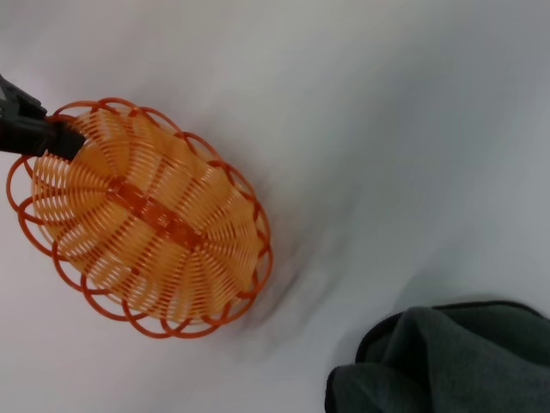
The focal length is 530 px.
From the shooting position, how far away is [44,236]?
0.37 metres

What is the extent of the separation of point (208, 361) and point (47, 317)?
0.402 feet

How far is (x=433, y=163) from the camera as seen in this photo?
34.7 centimetres

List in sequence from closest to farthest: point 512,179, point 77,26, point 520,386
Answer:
1. point 520,386
2. point 512,179
3. point 77,26

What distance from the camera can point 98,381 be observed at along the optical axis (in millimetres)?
377

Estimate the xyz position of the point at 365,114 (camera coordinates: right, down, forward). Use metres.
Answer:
(0.069, -0.058, 0.354)

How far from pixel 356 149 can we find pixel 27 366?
0.28m

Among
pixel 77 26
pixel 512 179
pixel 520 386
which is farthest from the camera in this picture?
pixel 77 26

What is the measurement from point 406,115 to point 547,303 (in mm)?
145

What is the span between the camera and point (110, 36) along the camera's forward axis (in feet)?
1.28

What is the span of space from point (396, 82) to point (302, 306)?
0.527 ft

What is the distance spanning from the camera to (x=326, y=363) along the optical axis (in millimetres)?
353

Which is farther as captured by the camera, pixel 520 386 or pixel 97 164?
pixel 97 164

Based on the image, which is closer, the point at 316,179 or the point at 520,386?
the point at 520,386

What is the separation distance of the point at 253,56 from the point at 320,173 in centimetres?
9.3

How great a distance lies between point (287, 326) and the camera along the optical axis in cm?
35.8

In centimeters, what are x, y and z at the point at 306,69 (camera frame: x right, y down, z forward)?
(3.1, -8.9, 36.1)

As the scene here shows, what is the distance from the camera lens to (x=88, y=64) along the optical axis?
1.290 feet

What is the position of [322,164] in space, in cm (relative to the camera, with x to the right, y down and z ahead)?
(4.2, -2.5, 35.7)

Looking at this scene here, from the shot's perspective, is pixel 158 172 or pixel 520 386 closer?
pixel 520 386

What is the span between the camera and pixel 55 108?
1.286 feet

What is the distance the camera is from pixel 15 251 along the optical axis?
0.40 metres

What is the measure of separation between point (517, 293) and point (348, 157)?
135 mm
